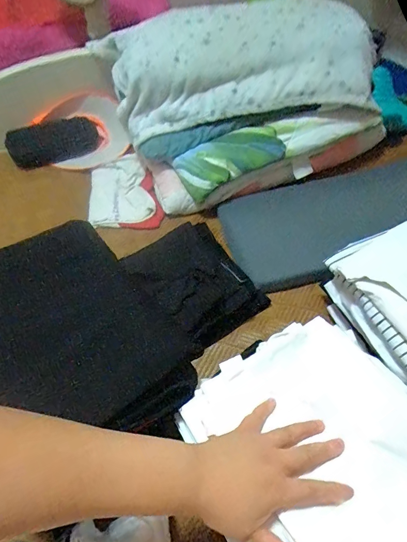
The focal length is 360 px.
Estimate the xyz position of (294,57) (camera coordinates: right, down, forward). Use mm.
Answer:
(187, -437, 735)

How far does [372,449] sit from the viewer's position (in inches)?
14.33

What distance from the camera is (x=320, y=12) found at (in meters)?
0.768

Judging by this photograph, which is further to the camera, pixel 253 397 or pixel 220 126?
pixel 220 126

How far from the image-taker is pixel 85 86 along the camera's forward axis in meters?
0.953

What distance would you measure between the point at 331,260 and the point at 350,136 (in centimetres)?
42.5

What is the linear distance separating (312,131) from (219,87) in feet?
0.733

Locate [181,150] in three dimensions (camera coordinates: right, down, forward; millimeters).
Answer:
(-48, -263, 780)

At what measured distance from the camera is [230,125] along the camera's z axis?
2.507 feet

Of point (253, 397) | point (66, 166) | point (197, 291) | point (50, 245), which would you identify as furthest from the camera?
point (66, 166)

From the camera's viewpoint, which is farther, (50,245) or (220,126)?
(220,126)

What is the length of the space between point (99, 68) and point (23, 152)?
0.320m

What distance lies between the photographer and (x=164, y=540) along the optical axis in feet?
1.344

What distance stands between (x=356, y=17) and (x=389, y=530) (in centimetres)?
89.8

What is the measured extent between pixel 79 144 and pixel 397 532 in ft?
3.536

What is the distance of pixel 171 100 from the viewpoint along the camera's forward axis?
74.9 centimetres

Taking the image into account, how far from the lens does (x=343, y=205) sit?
0.833m

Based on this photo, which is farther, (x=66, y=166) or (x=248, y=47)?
(x=66, y=166)

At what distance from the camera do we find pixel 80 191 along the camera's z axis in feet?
2.905

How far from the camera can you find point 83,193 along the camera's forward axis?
2.905 ft

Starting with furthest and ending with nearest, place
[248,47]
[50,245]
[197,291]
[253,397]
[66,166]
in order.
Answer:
[66,166]
[248,47]
[197,291]
[50,245]
[253,397]

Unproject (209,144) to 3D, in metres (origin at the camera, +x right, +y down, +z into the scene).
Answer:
(0.014, -0.275, 0.774)

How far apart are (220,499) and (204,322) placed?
323 mm
